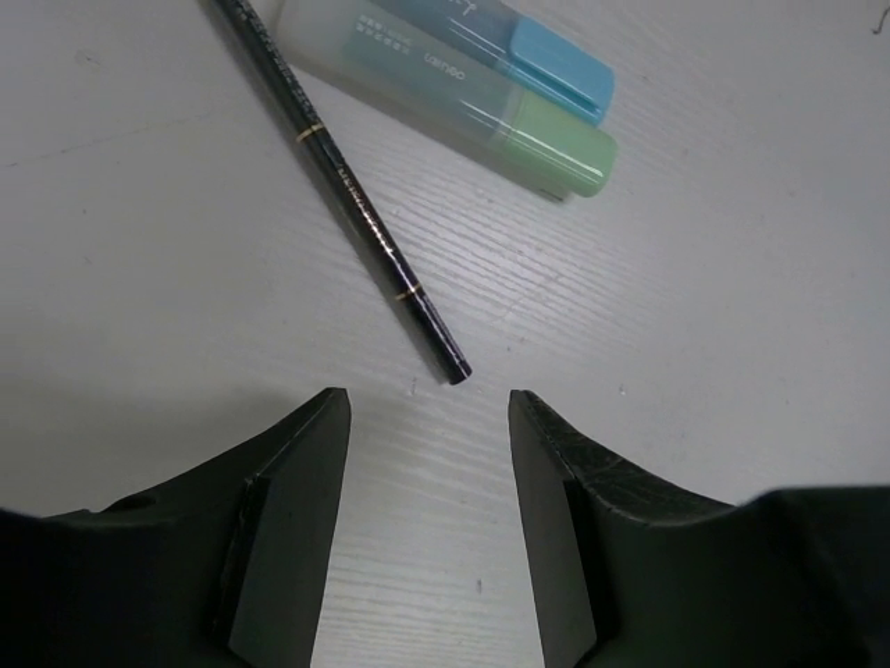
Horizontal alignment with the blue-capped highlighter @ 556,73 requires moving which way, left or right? right
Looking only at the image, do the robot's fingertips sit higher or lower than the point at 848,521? higher
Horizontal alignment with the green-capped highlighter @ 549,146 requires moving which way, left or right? right
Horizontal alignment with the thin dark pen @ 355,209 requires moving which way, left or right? left
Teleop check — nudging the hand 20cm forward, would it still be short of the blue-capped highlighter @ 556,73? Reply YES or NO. NO
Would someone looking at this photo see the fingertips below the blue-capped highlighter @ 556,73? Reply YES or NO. YES
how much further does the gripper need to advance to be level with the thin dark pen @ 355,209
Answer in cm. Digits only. 5.8
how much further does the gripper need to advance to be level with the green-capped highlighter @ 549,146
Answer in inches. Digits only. 3.3
